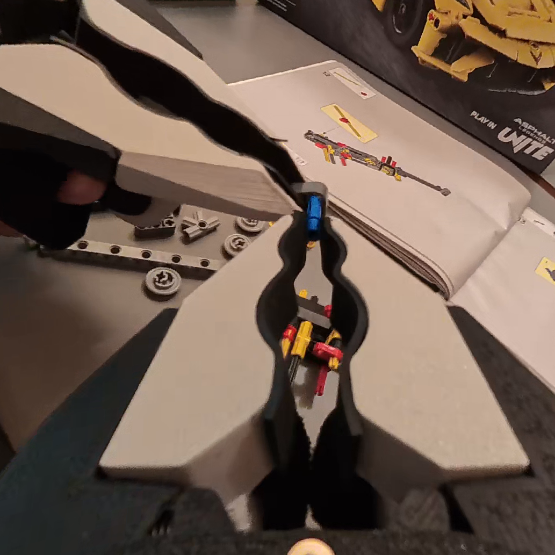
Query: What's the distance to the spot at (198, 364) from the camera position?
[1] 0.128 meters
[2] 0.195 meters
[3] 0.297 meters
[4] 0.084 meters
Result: 4
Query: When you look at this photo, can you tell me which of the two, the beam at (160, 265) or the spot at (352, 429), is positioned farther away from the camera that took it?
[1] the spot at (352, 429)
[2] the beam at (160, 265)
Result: 2
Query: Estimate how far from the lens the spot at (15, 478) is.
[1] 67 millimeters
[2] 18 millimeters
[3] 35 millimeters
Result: 1
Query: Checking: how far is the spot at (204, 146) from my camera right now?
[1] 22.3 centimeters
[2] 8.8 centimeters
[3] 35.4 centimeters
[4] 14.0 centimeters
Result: 4
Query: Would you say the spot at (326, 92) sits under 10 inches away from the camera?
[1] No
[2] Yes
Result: 1
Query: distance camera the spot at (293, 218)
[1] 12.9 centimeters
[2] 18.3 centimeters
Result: 1
